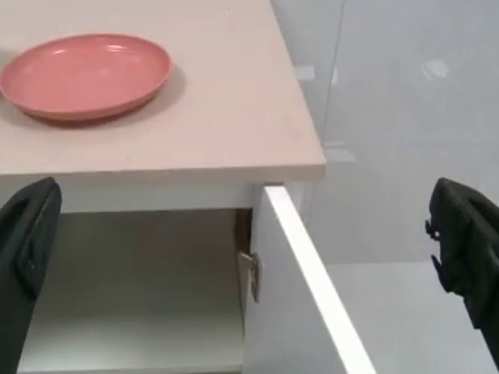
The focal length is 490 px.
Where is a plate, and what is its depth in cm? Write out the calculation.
Position in the image: (85, 77)
Edges: (0, 85), (170, 71)
Span in the image = sqrt((170 - 0)**2 + (85 - 71)**2) = 171 px
Actual span ~ 16.2 cm
Depth = focal length * actual span / span in the image = 490 * 16.2 / 171 = 46.4 cm
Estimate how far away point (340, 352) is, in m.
0.253
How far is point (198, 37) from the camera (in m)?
0.574
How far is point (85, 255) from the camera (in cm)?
74.3
